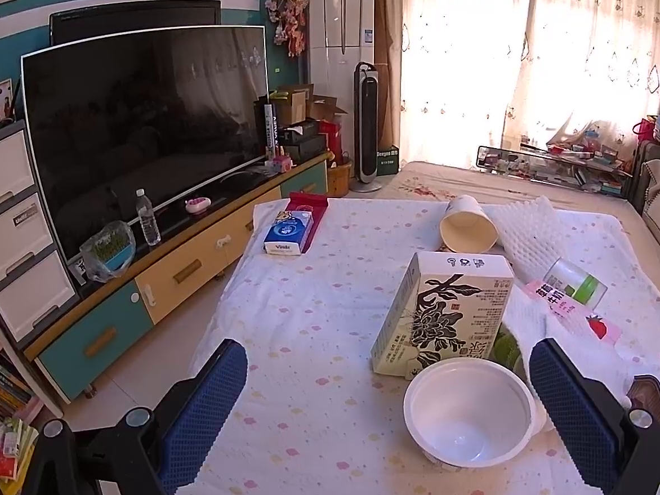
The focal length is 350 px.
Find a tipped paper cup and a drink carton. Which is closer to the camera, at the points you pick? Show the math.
Tipped paper cup: at (467, 228), depth ≈ 46.0 cm
Drink carton: at (445, 312), depth ≈ 25.6 cm
Compare the depths: 25.6 < 46.0
Closer to the camera: drink carton
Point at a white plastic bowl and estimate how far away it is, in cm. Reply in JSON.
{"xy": [467, 422], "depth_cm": 25.8}
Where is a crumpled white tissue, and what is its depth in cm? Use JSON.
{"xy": [533, 318], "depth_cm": 28.2}
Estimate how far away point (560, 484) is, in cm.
19.7
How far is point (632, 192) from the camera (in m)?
2.099
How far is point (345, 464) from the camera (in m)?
0.226
